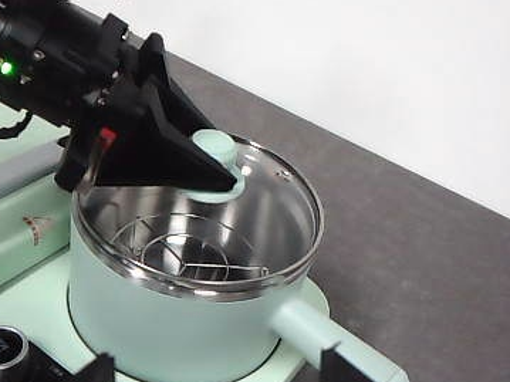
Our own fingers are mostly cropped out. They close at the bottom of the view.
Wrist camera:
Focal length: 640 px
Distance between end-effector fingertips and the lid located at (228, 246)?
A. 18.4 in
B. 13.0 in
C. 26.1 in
B. 13.0 in
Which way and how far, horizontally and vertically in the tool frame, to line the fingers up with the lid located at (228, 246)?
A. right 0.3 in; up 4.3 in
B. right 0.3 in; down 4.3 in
B. right 0.3 in; down 4.3 in
